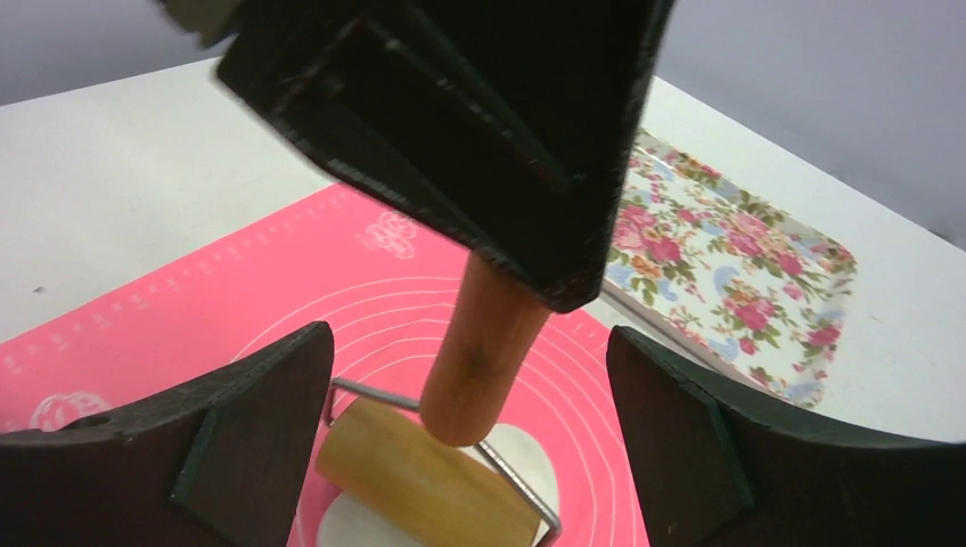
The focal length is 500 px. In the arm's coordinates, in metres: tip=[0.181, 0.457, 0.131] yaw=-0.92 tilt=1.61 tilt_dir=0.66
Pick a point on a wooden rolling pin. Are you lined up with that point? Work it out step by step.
Wooden rolling pin: pixel (501, 313)
Where the gripper would land if it went straight down: (428, 450)
Offset right in the image ≈ 0.004 m
Offset up in the image ≈ -0.008 m (measured in the arm's xy plane; from this camera angle, the point appears above the landing spot)
Image right, in the arm's axes = (cos(yaw), sin(yaw)) = (cos(-0.92), sin(-0.92)) = (0.606, -0.796)
Image up, in the arm's axes = (-sin(yaw), cos(yaw)) = (0.796, 0.606)
Move = offset right * image right + offset up * image up = 0.004 * (0.606, -0.796) + (-0.008) * (0.796, 0.606) = (-0.004, -0.008) m
Target = tip + move = (0.181, 0.457) + (-0.004, -0.008) = (0.177, 0.449) m
Distance to move = sqrt((-0.004)^2 + (-0.008)^2) = 0.009 m
Lined up (within 0.02 m)? 0.009 < 0.02, so yes
